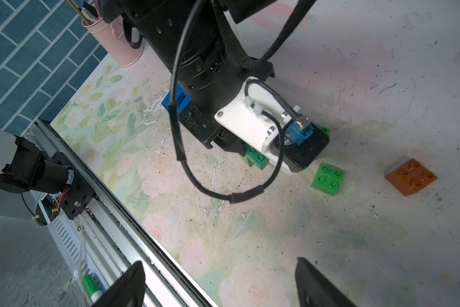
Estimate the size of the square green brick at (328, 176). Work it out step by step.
Real size ~ 3.5 cm
Opposite edges: (322, 191), (333, 167)
Size in the image = sqrt((333 - 322)**2 + (191 - 167)**2) = 26 px
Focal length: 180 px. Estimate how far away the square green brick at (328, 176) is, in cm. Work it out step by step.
Depth = focal length * real size / size in the image = 180 * 3.5 / 26 = 24.2 cm
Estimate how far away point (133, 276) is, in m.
0.081
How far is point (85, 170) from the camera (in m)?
0.430
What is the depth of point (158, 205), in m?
0.338
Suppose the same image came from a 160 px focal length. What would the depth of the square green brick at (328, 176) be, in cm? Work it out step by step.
Depth = focal length * real size / size in the image = 160 * 3.5 / 26 = 21.5 cm
